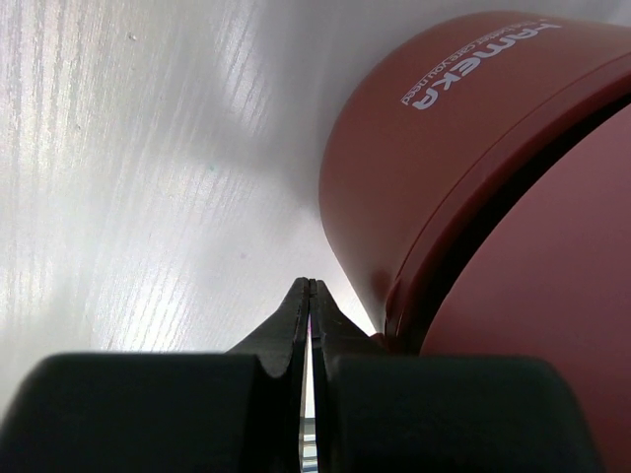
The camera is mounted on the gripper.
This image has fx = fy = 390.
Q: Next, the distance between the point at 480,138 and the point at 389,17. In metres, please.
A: Roughly 0.089 metres
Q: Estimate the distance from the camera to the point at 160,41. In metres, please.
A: Roughly 0.136 metres
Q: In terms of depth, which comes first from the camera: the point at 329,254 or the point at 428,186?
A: The point at 428,186
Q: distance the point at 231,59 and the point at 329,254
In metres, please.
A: Roughly 0.116 metres
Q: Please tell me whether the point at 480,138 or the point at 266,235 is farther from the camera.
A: The point at 266,235
